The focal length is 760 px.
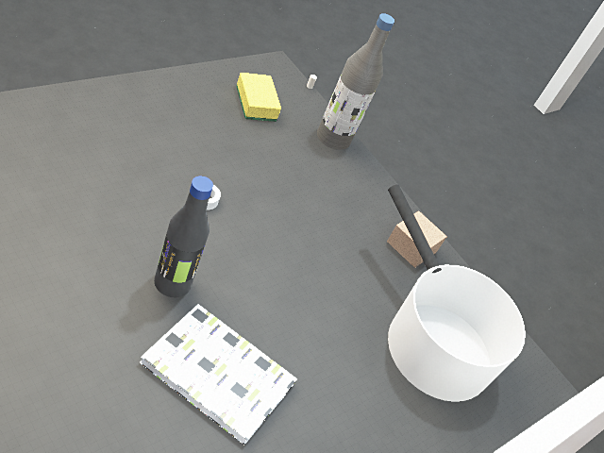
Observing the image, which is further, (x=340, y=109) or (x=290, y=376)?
(x=340, y=109)

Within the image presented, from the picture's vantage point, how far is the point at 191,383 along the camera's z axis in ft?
3.609

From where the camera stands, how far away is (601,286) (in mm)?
2572

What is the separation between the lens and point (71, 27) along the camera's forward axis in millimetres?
2617

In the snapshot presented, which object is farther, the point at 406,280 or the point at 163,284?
the point at 406,280

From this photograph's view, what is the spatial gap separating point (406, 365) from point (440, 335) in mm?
121

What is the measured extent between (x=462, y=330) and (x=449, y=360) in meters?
0.195

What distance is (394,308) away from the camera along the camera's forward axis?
52.64 inches

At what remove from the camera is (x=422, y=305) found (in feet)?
4.450

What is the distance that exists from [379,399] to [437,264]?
0.247 m

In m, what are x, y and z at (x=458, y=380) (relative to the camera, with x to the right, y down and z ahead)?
(0.247, 0.244, 1.190)

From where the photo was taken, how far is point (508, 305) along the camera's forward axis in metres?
1.280

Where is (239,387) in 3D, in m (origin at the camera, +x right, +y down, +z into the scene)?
(-0.092, 0.237, 1.119)

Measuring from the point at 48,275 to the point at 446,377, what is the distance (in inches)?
25.08

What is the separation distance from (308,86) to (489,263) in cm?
107.9

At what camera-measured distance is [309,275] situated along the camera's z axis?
4.358ft

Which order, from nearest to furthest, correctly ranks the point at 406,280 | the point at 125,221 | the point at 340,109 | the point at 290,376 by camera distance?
the point at 290,376 → the point at 125,221 → the point at 406,280 → the point at 340,109

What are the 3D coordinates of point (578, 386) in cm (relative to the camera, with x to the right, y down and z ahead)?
(82.8, 47.9, 223.3)

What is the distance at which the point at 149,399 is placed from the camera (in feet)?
3.552

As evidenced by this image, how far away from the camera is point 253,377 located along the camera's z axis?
1137 mm

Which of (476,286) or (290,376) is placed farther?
(476,286)

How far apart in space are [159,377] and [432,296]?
507 mm

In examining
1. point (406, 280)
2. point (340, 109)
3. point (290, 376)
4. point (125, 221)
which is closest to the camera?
point (290, 376)
